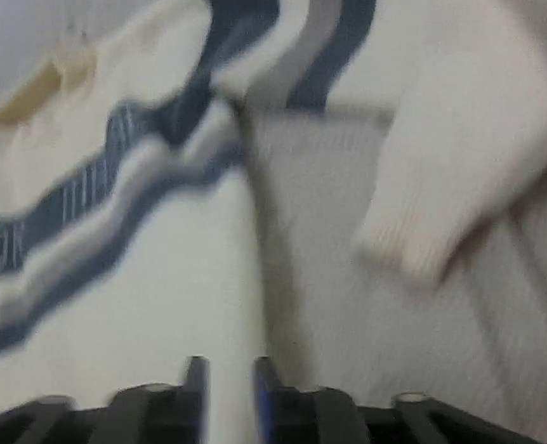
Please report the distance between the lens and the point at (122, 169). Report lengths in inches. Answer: 14.7 in
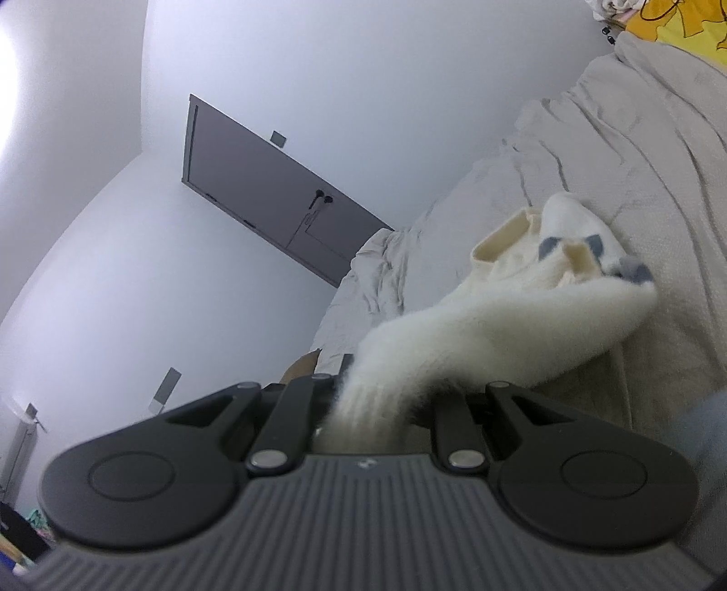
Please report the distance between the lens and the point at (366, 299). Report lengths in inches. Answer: 45.9 in
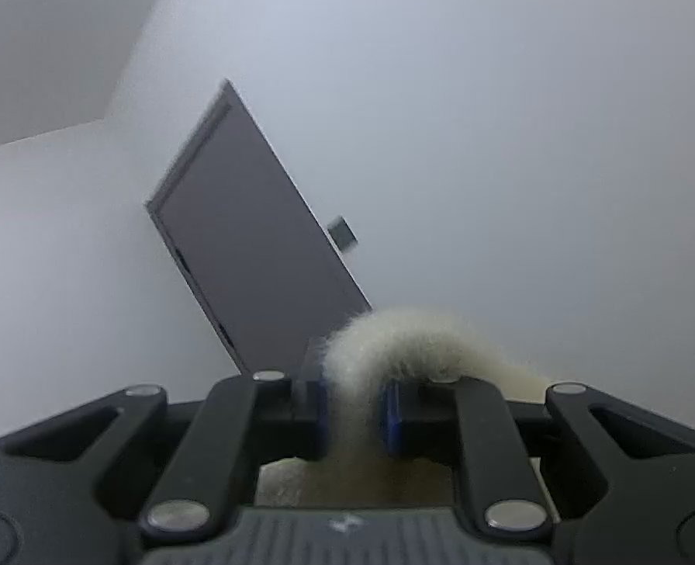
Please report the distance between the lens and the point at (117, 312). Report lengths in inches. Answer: 87.8 in
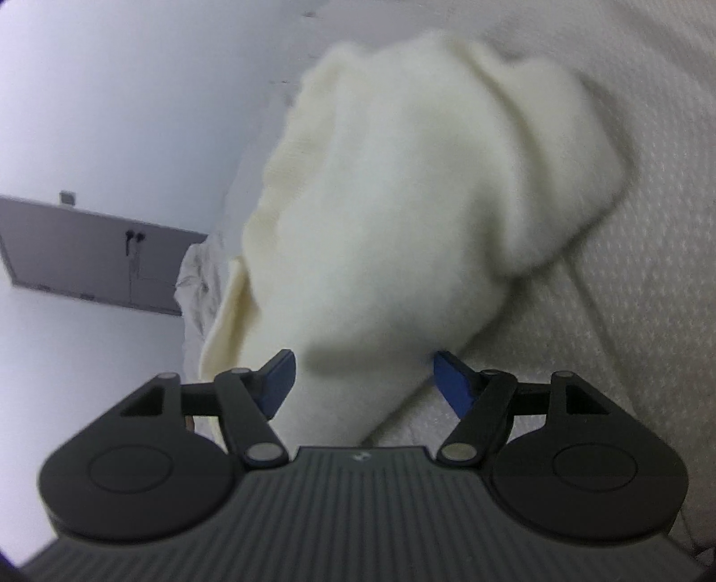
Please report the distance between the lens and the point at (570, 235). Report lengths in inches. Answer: 4.7 in
